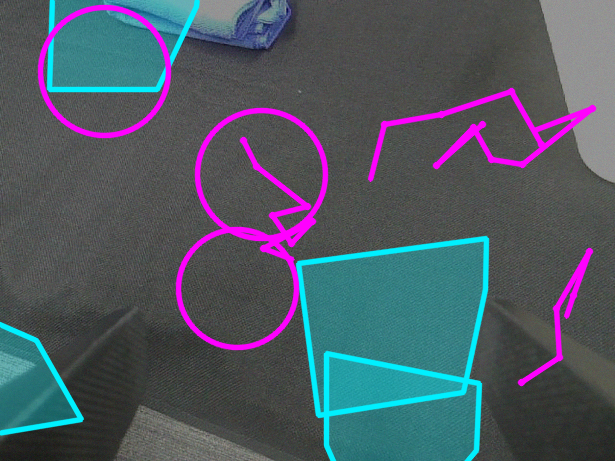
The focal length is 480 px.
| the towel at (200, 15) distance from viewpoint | 45.8 centimeters |
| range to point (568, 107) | 44.1 centimeters |
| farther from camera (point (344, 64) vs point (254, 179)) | point (344, 64) |
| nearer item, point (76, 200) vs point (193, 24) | point (76, 200) |
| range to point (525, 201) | 39.5 centimeters |
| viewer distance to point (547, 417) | 9.0 centimeters |
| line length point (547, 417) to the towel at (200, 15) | 45.6 centimeters |
